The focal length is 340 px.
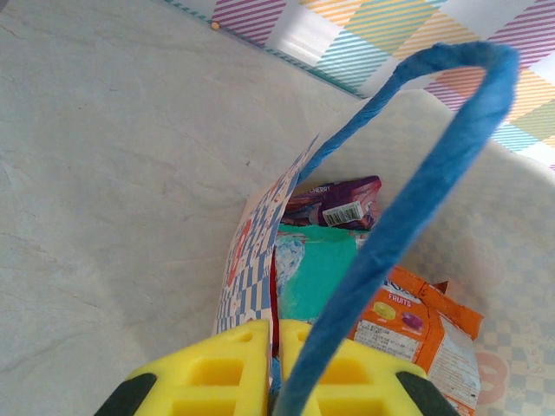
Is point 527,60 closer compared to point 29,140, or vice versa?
point 29,140

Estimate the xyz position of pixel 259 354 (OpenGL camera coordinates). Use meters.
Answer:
(-0.003, -0.030, -0.070)

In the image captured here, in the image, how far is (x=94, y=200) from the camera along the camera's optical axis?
35.8 centimetres

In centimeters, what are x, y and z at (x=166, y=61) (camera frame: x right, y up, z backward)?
(-13.9, 19.3, -44.3)

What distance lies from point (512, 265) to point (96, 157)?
0.422m

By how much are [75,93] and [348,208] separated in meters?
0.330

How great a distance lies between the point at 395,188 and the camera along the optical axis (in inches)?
11.89

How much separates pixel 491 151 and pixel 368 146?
8.3 centimetres

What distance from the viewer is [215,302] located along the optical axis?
378mm

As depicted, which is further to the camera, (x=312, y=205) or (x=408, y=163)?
(x=312, y=205)

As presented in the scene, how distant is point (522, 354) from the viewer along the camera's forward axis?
283mm

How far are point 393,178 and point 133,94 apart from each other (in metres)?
0.318

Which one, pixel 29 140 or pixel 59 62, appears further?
pixel 59 62

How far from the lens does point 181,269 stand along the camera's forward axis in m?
0.374

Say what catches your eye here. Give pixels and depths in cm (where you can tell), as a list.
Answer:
- bag (256, 235)
- teal packet (316, 273): 25.8 cm

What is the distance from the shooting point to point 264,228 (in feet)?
0.529

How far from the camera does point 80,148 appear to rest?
14.47 inches

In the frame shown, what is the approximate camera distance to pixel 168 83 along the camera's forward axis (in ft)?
1.427
